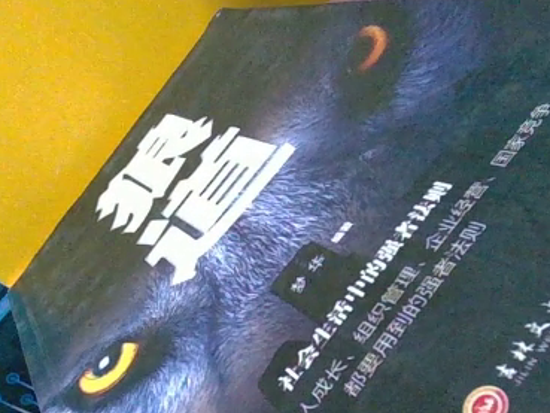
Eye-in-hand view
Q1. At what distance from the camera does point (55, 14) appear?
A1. 223 millimeters

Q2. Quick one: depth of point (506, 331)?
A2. 80 millimeters

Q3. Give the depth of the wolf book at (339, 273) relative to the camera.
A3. 112 millimeters

